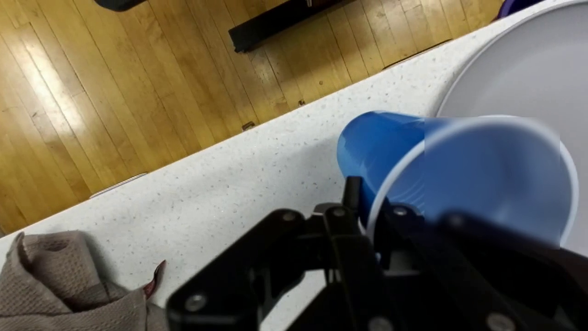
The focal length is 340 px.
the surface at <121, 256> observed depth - 357 mm
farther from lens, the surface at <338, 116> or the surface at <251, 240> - the surface at <338, 116>
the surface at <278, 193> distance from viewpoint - 335 mm
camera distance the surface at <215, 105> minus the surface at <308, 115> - 857 mm
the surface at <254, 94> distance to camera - 1161 mm
